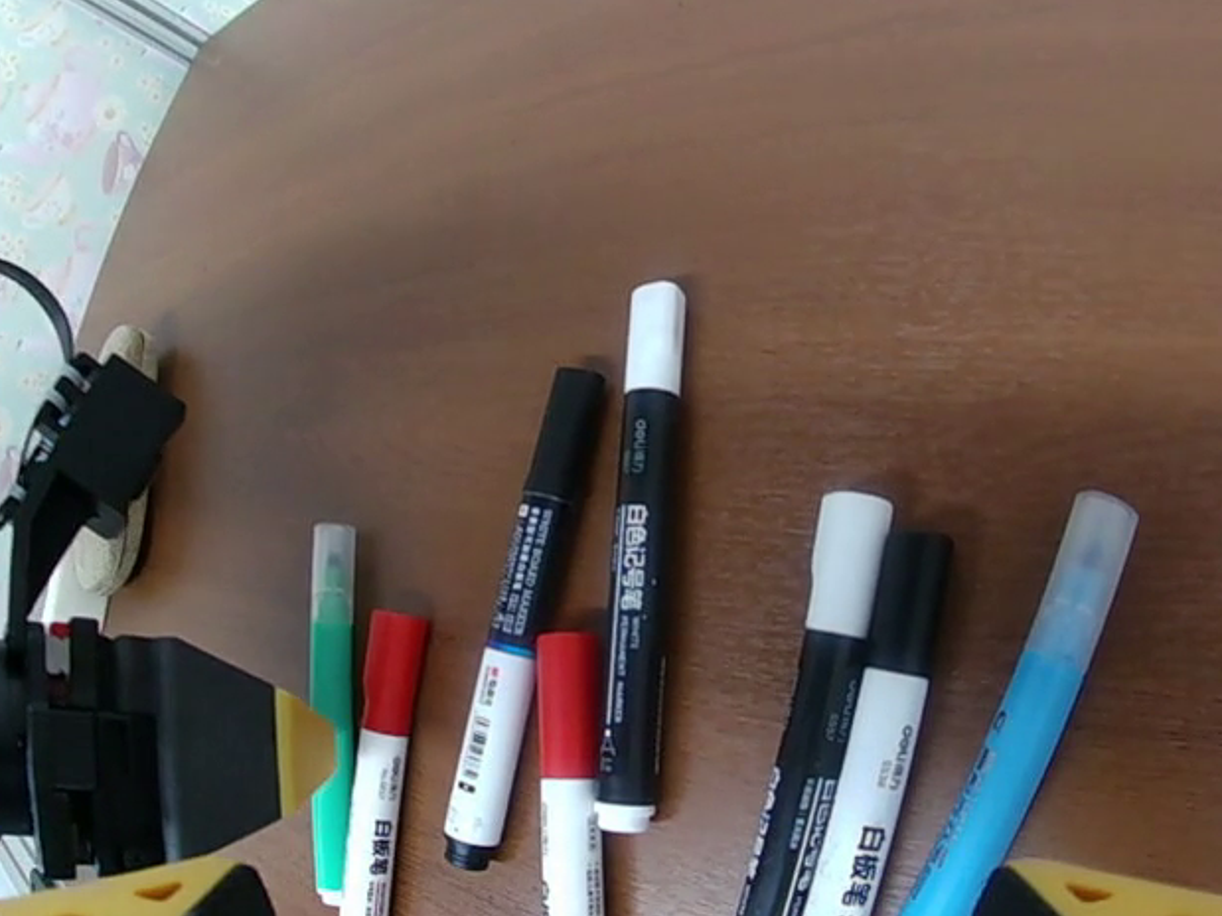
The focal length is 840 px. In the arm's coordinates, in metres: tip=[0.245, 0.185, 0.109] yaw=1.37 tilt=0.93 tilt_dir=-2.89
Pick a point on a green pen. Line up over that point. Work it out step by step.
Green pen: pixel (332, 539)
Where the gripper would land: (865, 839)
Gap right in the picture ~ -0.179 m
Gap up in the picture ~ 0.092 m
Picture right, in the arm's axes = (cos(yaw), sin(yaw)) = (cos(1.37), sin(1.37)) = (0.199, 0.980)
Picture up, in the arm's axes = (-sin(yaw), cos(yaw)) = (-0.980, 0.199)
Move = gap right * picture right + gap up * picture up = -0.179 * (0.199, 0.980) + 0.092 * (-0.980, 0.199) = (-0.126, -0.157) m
Goal = tip + move = (0.245, 0.185) + (-0.126, -0.157) = (0.119, 0.028) m
Length of the move = sqrt((-0.126)**2 + (-0.157)**2) = 0.201 m
Lined up before the move (within 0.02 m)? 0.201 >= 0.02, so no
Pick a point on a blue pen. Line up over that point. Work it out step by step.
Blue pen: pixel (1029, 723)
Where the gripper would land: (865, 839)
Gap right in the picture ~ 0.036 m
Gap up in the picture ~ 0.022 m
Picture right, in the arm's axes = (cos(yaw), sin(yaw)) = (cos(1.37), sin(1.37)) = (0.199, 0.980)
Picture up, in the arm's axes = (-sin(yaw), cos(yaw)) = (-0.980, 0.199)
Move = gap right * picture right + gap up * picture up = 0.036 * (0.199, 0.980) + 0.022 * (-0.980, 0.199) = (-0.014, 0.040) m
Goal = tip + move = (0.245, 0.185) + (-0.014, 0.040) = (0.231, 0.225) m
Length of the move = sqrt((-0.014)**2 + 0.040**2) = 0.042 m
Lined up before the move (within 0.02 m)? 0.042 >= 0.02, so no
